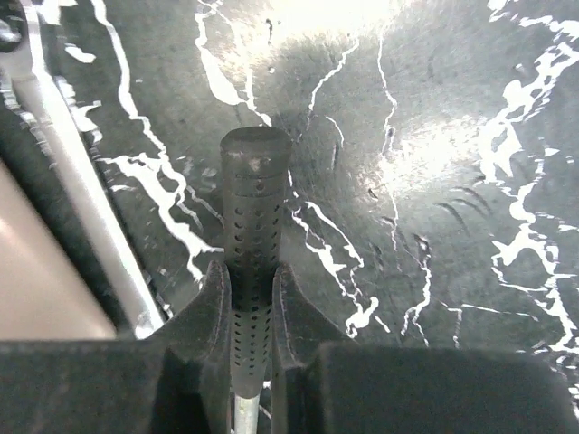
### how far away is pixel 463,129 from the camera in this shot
17.7cm

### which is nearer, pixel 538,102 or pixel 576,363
Pixel 538,102

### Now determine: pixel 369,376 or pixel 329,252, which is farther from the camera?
Pixel 329,252

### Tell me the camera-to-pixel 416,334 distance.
21.6cm

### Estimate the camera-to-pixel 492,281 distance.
20.3cm

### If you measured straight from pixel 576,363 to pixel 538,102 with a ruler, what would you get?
14.3cm

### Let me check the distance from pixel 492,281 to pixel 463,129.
8.0cm

